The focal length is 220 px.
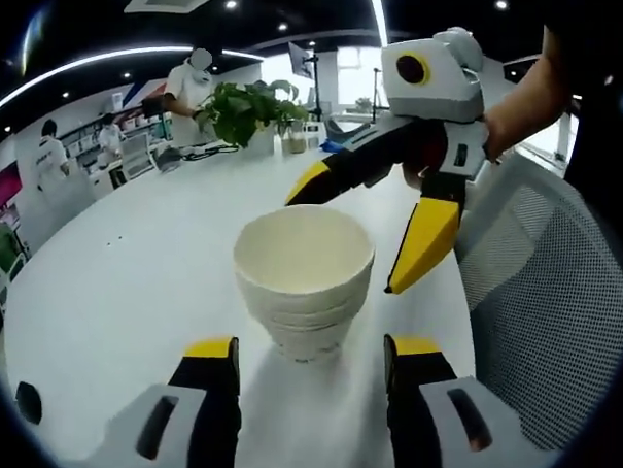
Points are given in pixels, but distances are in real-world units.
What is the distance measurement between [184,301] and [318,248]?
0.598 ft

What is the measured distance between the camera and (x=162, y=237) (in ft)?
1.08

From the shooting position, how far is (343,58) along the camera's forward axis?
413.0 centimetres

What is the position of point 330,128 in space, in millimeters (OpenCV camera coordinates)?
(68, -383, 727)

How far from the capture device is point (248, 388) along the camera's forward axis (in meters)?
0.14

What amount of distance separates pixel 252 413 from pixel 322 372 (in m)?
0.07

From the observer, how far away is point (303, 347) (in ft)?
0.40

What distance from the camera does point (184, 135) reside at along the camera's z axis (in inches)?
48.72

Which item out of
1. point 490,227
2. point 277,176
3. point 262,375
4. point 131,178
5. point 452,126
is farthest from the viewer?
point 131,178

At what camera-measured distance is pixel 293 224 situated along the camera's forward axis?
13.7 cm

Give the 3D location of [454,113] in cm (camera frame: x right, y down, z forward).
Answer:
(9.9, -8.3, 11.0)

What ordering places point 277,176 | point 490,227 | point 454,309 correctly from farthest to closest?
point 277,176 → point 490,227 → point 454,309

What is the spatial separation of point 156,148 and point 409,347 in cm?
328.9

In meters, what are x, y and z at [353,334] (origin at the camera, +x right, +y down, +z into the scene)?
(0.039, 0.091, 0.182)

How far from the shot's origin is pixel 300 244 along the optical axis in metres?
0.14

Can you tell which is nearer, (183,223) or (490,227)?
(490,227)

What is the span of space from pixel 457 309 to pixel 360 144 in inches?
7.73

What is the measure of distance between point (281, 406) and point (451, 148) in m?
0.21

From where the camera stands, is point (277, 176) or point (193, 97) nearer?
point (277, 176)

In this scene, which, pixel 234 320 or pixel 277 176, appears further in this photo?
pixel 277 176

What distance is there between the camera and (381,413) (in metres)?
0.12

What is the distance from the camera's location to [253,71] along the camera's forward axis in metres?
4.77

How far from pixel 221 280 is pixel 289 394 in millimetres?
156
